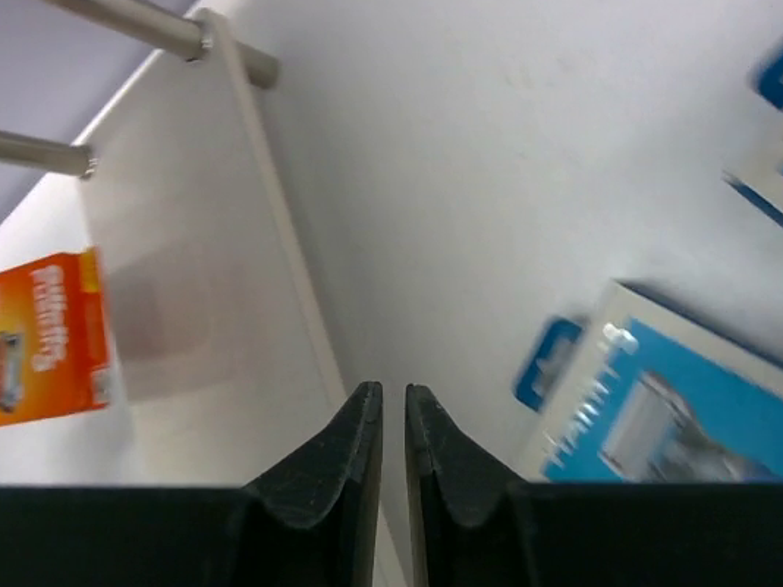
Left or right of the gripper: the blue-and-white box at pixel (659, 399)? right
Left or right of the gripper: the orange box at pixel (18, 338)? left
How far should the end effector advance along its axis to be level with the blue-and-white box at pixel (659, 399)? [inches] 2.0
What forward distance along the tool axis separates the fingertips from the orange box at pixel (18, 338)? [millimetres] 147
